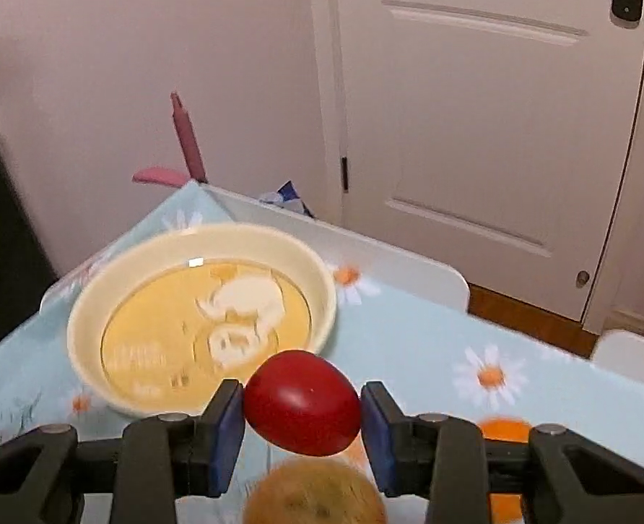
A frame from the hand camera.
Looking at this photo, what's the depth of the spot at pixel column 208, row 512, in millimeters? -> 291 mm
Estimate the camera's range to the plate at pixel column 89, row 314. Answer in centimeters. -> 39.4 cm
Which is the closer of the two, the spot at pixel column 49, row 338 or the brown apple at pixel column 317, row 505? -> the brown apple at pixel column 317, row 505
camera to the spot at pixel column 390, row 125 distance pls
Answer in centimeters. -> 138.4 cm
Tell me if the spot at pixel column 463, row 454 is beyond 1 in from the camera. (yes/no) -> yes
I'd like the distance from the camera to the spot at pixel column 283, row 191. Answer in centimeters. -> 144.7 cm
